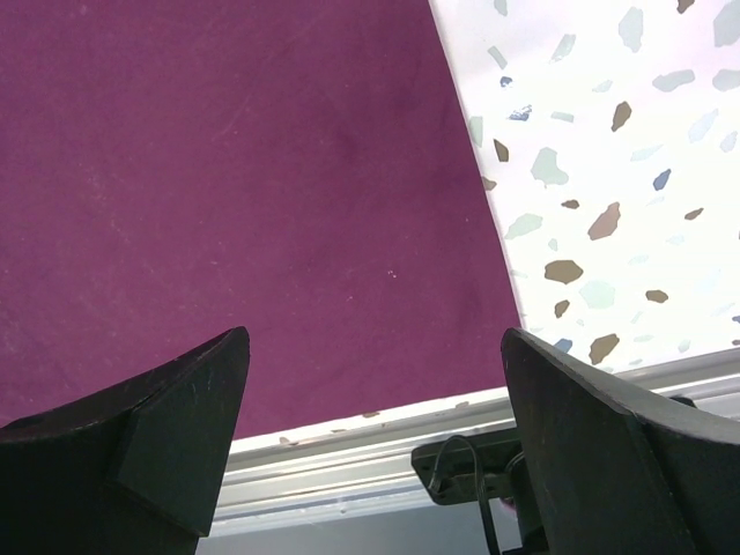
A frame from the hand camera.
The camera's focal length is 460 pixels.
Would the tool's pointing direction hit within 50 millimeters of the purple cloth @ (222, 164)?
A) Yes B) No
B)
In the direction the gripper is pointing, how far off is the purple cloth @ (222, 164)?
A) 160 millimeters B) 111 millimeters
B)
